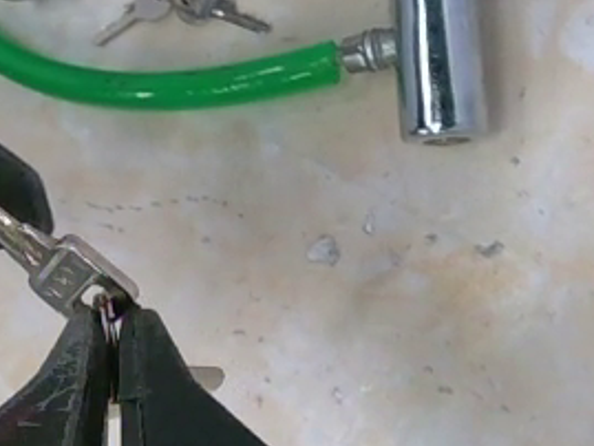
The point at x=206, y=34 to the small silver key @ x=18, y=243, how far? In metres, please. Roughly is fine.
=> ~0.13 m.
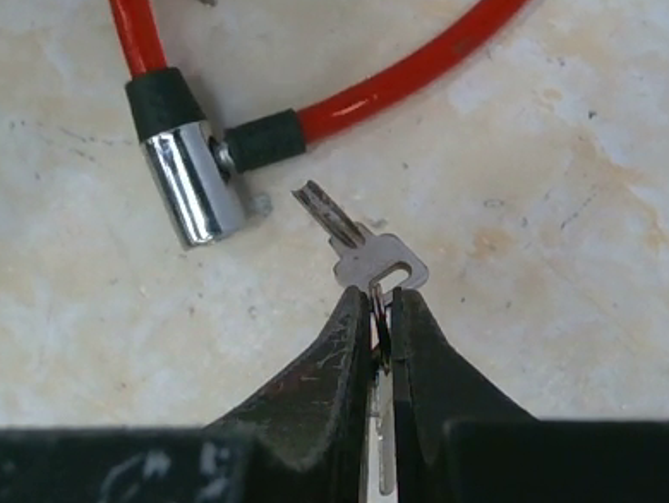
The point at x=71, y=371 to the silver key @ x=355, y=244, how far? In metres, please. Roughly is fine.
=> ~0.15 m.
